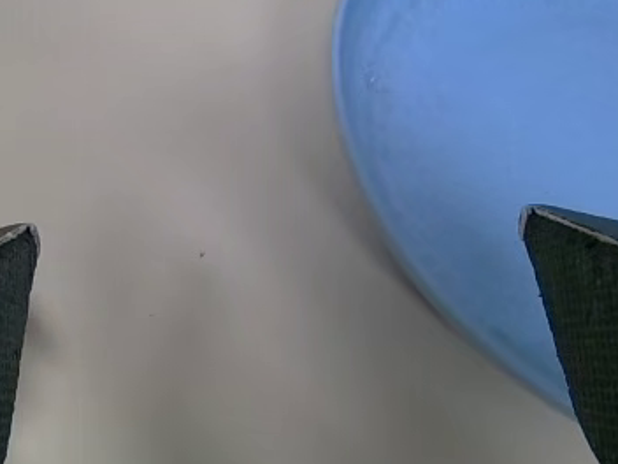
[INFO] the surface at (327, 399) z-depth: 155 millimeters
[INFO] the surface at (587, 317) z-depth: 91 millimeters
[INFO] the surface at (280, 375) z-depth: 156 millimeters
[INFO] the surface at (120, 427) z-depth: 141 millimeters
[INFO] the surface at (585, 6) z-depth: 241 millimeters
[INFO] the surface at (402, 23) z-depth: 210 millimeters
